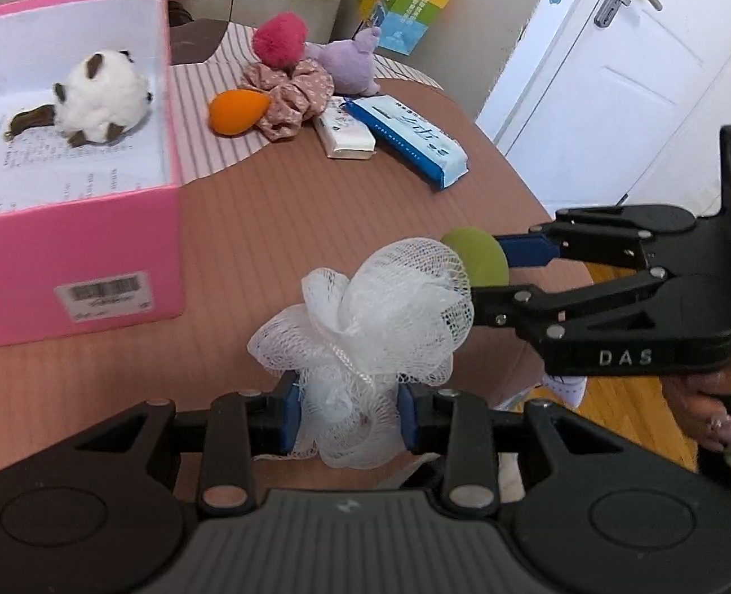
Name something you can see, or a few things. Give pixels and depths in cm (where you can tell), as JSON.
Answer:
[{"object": "open pink box", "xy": [31, 267], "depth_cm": 14.7}, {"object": "white door", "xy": [623, 70], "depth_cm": 77.3}, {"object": "white mesh bath puff", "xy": [370, 318]}, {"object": "orange sponge", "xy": [237, 112], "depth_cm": 31.6}]

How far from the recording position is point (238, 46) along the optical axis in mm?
473

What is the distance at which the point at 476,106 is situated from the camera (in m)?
0.784

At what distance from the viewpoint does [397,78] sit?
1.627 ft

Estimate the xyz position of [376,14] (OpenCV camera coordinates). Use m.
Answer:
(0.032, -0.617, 0.776)

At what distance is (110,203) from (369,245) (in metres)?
0.206

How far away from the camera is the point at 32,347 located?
192 mm

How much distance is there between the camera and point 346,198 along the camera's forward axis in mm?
339

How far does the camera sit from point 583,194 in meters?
1.240

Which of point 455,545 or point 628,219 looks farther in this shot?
point 628,219

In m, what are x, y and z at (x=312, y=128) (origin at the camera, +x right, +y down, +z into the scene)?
(-0.050, -0.162, 0.380)

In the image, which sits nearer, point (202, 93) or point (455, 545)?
point (455, 545)

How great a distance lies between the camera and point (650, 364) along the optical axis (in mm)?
130

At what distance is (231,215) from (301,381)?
199mm

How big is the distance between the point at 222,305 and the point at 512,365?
20.9 centimetres

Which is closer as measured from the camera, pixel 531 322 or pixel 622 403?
pixel 531 322

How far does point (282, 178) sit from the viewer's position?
32.9cm

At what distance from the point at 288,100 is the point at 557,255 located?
0.256m
